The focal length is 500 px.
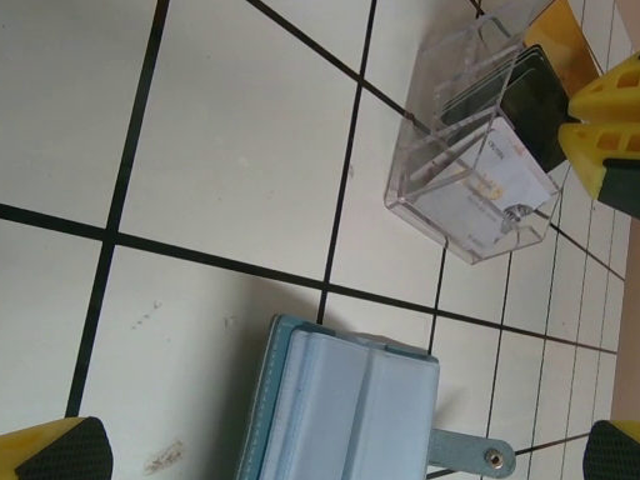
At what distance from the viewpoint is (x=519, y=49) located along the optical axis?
238 mm

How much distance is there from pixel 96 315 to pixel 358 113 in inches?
5.82

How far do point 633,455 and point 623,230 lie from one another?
0.662 m

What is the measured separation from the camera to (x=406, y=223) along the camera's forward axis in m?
0.268

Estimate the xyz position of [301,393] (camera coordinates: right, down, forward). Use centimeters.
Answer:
(-0.7, 5.6, 17.8)

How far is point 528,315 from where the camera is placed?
1.323 feet

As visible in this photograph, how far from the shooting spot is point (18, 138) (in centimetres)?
13.6

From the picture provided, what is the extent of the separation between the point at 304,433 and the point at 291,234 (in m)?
0.079

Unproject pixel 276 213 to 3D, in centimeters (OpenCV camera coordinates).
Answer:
(-1.7, -1.1, 20.2)

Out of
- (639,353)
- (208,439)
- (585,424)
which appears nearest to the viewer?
(208,439)

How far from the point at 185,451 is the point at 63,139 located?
111mm

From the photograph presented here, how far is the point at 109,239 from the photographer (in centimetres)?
15.4

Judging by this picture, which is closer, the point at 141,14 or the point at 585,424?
the point at 141,14

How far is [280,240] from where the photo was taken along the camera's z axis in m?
0.204

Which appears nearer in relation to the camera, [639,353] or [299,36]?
[299,36]

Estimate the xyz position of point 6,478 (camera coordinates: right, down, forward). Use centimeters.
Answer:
(-4.4, 3.3, 6.9)

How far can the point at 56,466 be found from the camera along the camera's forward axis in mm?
79

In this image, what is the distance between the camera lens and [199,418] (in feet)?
0.581

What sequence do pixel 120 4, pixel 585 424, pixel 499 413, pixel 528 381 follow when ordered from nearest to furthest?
pixel 120 4 < pixel 499 413 < pixel 528 381 < pixel 585 424

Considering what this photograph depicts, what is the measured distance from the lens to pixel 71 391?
0.146m

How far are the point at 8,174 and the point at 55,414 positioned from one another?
6.9 cm

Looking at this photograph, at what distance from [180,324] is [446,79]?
188 millimetres

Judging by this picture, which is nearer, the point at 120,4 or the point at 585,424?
the point at 120,4
